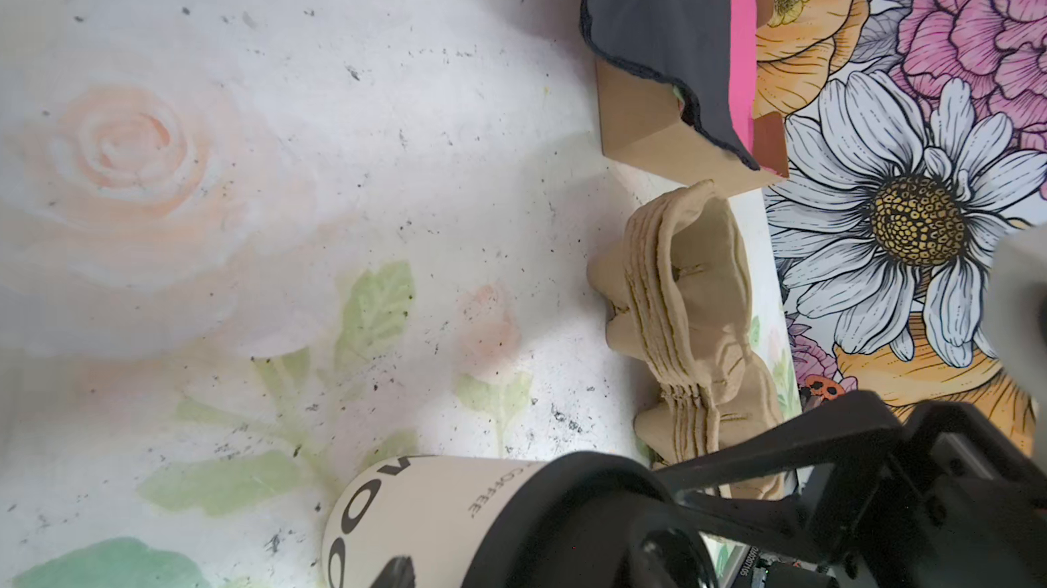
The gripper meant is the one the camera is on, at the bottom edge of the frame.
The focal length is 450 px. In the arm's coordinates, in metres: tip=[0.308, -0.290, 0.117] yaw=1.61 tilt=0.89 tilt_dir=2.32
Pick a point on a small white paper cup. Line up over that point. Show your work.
Small white paper cup: pixel (423, 518)
Where the gripper would land: (525, 584)
Offset right in the image ≈ 0.001 m
Offset up in the image ≈ 0.003 m
Image right, in the arm's axes = (cos(yaw), sin(yaw)) = (cos(1.61), sin(1.61)) = (-0.039, 0.999)
Image up, in the arm's axes = (-sin(yaw), cos(yaw)) = (-0.999, -0.039)
Move = offset right × image right + offset up × image up = 0.001 × (-0.039, 0.999) + 0.003 × (-0.999, -0.039) = (-0.003, 0.001) m
New position = tip + move = (0.308, -0.290) + (-0.003, 0.001) = (0.305, -0.289) m
Distance to move = √((-0.003)² + 0.001²) = 0.003 m
Lined up to begin with (within 0.02 m)? 0.003 < 0.02, so yes
